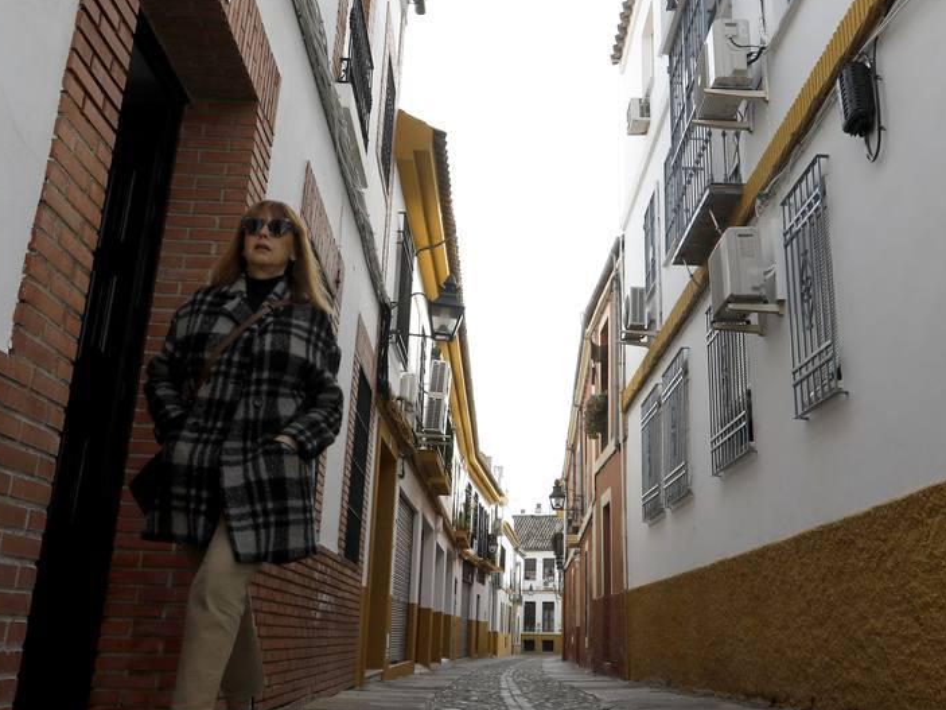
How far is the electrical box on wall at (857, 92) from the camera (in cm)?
480.1
